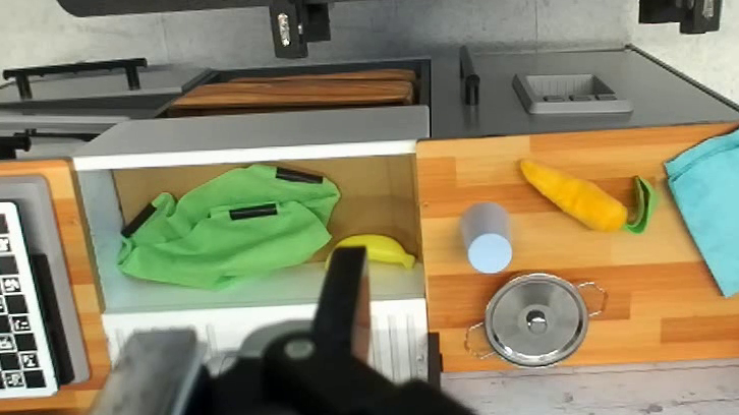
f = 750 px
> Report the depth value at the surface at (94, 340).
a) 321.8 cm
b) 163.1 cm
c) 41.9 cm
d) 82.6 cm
d
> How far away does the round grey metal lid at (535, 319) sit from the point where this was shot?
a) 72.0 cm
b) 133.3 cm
a
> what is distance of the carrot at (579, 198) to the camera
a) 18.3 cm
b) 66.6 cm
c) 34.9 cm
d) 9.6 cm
b
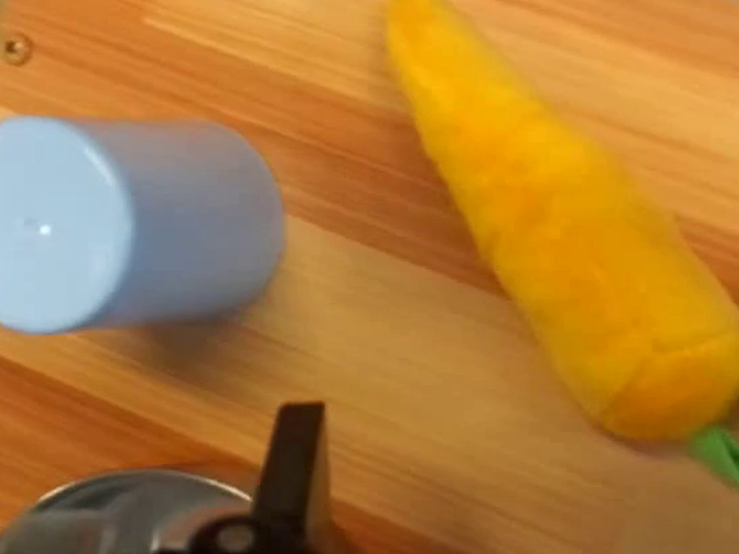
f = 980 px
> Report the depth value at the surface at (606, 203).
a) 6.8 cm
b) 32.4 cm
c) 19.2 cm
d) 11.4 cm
c
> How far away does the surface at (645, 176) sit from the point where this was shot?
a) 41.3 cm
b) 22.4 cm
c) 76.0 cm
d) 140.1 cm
b
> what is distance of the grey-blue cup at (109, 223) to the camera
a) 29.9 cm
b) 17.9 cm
b
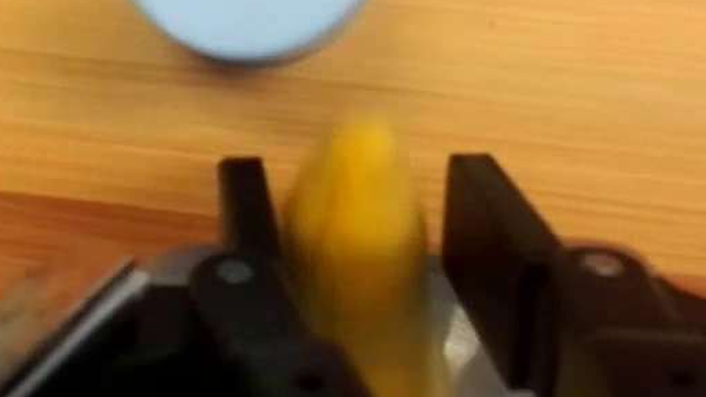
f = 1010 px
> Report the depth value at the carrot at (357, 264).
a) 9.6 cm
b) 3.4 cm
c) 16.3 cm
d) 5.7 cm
c
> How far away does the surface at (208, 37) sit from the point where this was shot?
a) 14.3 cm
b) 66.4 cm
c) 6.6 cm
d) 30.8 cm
a
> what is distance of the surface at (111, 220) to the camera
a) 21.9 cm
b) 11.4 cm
a
